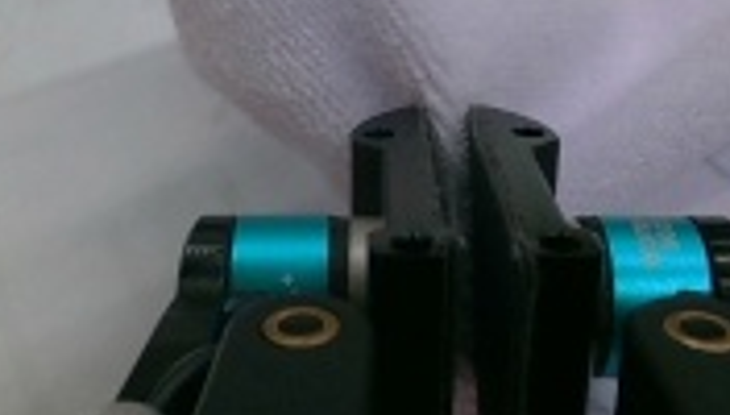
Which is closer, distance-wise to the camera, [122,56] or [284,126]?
[284,126]

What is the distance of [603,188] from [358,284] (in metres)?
0.08

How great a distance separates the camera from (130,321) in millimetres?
138

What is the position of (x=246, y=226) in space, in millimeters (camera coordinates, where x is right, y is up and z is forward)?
(-11, -2, 87)

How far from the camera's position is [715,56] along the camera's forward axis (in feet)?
0.54

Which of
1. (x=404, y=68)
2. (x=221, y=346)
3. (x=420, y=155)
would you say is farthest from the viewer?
(x=404, y=68)

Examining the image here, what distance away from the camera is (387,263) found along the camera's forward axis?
0.08 metres

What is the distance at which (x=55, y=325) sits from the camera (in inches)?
5.36

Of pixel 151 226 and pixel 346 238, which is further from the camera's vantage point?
pixel 151 226

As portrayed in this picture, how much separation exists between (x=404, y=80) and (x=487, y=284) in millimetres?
40

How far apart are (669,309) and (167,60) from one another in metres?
0.11

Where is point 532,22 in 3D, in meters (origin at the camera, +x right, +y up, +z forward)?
(0.026, 0.029, 0.140)

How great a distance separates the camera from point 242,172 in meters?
0.15

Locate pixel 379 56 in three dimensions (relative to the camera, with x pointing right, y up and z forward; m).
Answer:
(0.002, 0.020, 0.120)

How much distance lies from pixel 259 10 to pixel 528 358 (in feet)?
0.20

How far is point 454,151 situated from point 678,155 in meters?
0.06

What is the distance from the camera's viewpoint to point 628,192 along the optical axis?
15.5 cm

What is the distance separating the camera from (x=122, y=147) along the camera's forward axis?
0.504ft

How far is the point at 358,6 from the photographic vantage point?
11.7 cm

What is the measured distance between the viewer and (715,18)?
17.3 centimetres

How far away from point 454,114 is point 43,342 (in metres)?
0.07

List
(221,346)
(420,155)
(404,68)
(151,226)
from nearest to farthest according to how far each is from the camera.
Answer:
(221,346)
(420,155)
(404,68)
(151,226)
